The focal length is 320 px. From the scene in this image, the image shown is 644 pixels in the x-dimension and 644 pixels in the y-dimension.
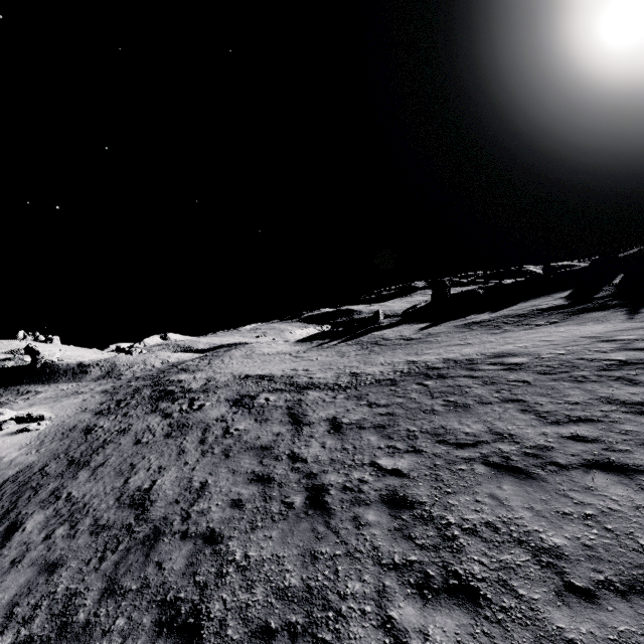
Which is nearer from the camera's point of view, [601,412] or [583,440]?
[583,440]

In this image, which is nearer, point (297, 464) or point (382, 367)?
point (297, 464)

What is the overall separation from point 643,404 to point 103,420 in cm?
2507

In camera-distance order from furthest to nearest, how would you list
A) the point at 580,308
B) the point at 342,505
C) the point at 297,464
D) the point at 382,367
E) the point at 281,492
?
the point at 580,308 → the point at 382,367 → the point at 297,464 → the point at 281,492 → the point at 342,505

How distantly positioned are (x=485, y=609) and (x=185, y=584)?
5.10m

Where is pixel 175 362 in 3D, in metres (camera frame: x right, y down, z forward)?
(-21.40, 5.96, 47.06)

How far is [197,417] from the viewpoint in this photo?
17.2 m

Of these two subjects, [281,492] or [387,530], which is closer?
[387,530]

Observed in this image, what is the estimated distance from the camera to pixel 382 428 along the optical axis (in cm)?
1054

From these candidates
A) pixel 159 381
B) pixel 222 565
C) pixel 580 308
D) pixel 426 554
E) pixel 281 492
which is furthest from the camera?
pixel 159 381

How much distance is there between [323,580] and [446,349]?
1845 centimetres

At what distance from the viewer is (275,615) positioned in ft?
15.8

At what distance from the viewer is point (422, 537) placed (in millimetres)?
5508

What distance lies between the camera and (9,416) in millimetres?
21531

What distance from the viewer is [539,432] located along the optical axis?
7.84m

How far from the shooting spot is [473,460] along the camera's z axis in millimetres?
7359

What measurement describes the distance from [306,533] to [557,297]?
119 ft

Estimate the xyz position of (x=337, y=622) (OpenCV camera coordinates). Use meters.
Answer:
(0.21, 4.14, 4.44)

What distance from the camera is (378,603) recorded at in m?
4.55

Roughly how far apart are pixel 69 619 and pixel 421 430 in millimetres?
8751

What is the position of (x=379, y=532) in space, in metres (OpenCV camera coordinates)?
(1.06, 3.86, 5.89)

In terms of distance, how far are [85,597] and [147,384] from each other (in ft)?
80.3

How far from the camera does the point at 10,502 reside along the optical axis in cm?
1199
